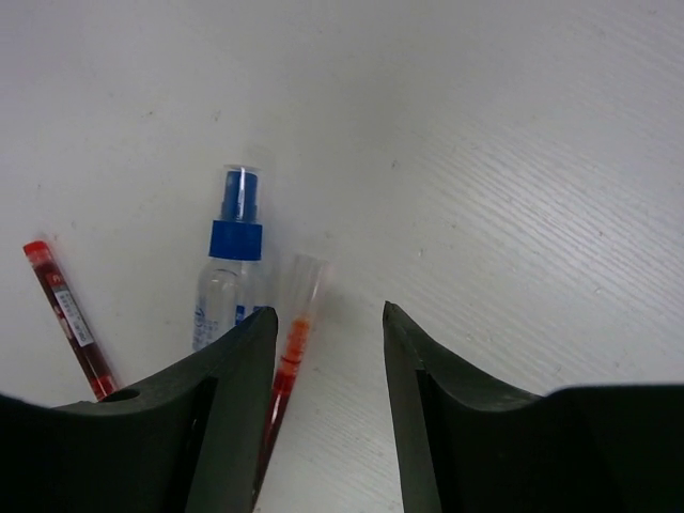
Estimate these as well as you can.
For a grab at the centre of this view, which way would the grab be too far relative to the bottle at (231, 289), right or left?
Right
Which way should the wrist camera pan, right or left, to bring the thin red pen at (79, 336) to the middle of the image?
Left
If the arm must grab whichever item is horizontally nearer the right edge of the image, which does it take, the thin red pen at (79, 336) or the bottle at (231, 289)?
The bottle
